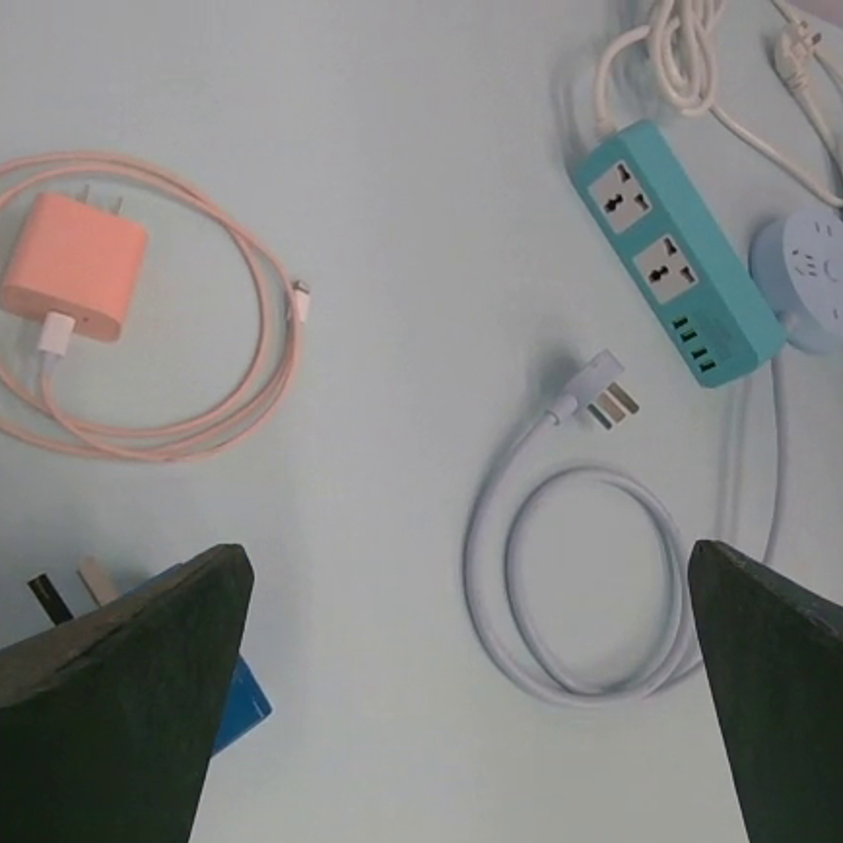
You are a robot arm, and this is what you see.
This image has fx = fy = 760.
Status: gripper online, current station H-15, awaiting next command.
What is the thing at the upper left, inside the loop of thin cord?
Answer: A pink plug-in charger
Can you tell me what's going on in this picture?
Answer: Two dark gripper fingers reach in over a pale surface holding a pink charger with its cable, a teal power strip, a round white outlet unit, coiled cords and a partly hidden blue object.
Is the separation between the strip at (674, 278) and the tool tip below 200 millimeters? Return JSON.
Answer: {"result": false}
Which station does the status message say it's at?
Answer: Station H-15
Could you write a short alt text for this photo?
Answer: A robot gripper hovers over a pale surface scattered with charging gear and power cords.
